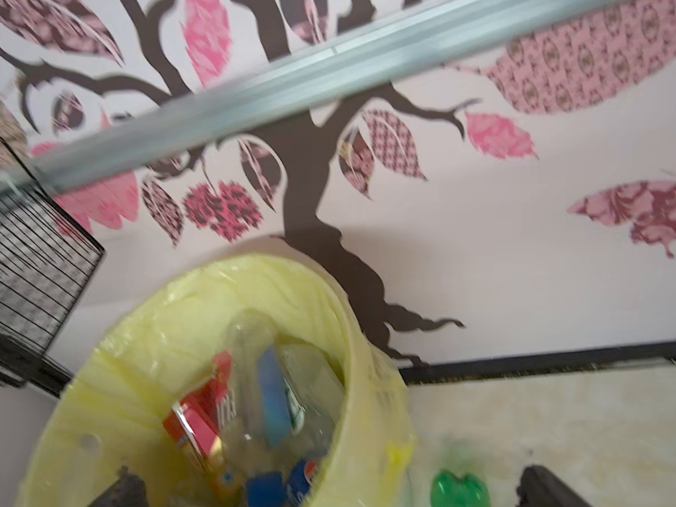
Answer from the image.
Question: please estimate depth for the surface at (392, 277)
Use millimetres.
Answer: 480

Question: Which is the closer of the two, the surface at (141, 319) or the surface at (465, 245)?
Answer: surface at (141, 319)

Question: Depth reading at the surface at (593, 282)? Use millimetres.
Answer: 457

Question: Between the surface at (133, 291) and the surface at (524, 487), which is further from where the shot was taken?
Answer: surface at (133, 291)

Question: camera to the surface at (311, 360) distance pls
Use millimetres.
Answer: 400

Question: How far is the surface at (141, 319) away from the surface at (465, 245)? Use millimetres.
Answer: 348

